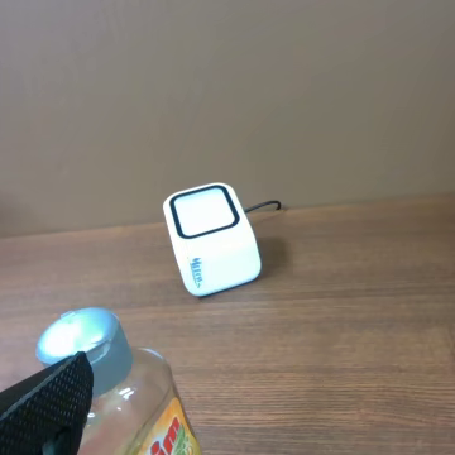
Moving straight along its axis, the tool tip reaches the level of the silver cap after 56 mm.
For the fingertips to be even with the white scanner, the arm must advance 332 mm.
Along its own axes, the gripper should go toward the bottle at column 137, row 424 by 63 mm to the left and 74 mm down.
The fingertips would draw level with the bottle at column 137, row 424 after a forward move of 48 mm.
